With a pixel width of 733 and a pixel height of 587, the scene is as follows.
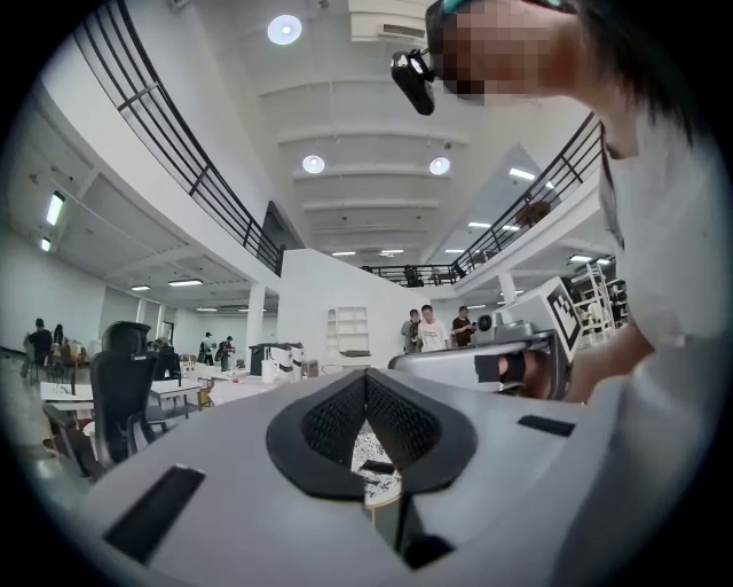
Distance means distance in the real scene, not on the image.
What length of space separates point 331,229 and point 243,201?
3.601 metres

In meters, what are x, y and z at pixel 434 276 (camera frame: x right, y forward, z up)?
(2.378, 5.699, 0.516)

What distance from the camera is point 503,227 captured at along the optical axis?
361.1cm

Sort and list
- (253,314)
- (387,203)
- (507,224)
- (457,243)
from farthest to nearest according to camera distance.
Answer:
(457,243)
(387,203)
(507,224)
(253,314)

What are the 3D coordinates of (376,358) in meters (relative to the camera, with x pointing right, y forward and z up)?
(0.228, 3.552, -1.425)

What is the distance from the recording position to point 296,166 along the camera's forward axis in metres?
3.830

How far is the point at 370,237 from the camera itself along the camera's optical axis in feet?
22.093

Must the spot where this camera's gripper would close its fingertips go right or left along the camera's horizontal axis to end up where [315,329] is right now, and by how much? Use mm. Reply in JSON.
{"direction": "left", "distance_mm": 1101}

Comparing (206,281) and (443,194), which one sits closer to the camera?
(206,281)

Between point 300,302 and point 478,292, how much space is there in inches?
212.91

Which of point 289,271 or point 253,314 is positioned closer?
point 253,314

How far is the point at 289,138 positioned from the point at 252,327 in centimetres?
429.3

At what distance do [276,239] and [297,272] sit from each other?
179.3 centimetres

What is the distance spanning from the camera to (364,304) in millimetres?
3908

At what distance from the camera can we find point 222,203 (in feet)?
7.180

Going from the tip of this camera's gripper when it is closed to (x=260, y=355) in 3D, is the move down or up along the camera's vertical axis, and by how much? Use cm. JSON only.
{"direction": "down", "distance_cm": 90.8}

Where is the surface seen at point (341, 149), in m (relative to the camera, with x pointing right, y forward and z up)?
(-0.587, 3.553, 3.529)

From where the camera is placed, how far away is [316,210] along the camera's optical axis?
17.109ft

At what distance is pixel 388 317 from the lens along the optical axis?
12.703 ft

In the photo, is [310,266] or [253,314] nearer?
[253,314]

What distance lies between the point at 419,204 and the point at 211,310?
758.1 centimetres

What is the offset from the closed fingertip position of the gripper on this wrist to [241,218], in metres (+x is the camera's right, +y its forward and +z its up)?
(-2.272, 2.498, 1.391)

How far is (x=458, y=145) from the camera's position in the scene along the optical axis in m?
3.323

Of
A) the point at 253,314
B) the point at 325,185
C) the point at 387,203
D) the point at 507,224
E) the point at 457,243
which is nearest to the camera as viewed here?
the point at 253,314

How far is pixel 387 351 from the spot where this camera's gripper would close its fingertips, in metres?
3.749

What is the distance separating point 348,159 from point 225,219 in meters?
3.324

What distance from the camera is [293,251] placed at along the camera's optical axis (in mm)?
4199
